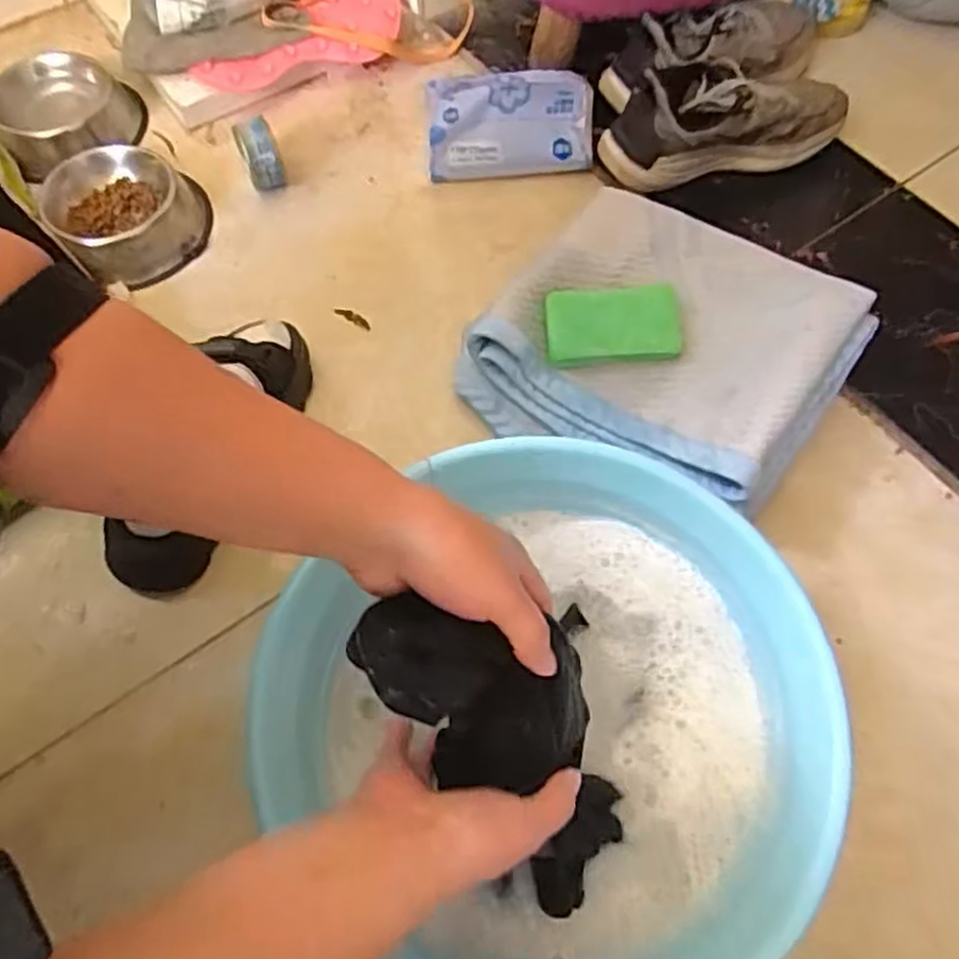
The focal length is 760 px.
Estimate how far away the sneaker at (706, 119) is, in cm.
79.1
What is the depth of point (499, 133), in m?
0.768
